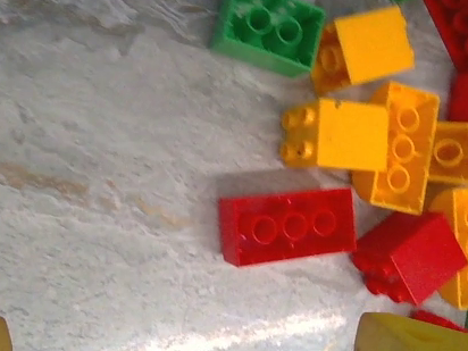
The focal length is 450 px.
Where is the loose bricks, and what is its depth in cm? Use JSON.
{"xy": [397, 149], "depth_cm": 23.4}
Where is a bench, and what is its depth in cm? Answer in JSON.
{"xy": [33, 126], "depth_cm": 20.5}
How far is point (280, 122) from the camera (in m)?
0.236
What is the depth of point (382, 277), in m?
0.226
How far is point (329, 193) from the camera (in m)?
0.220
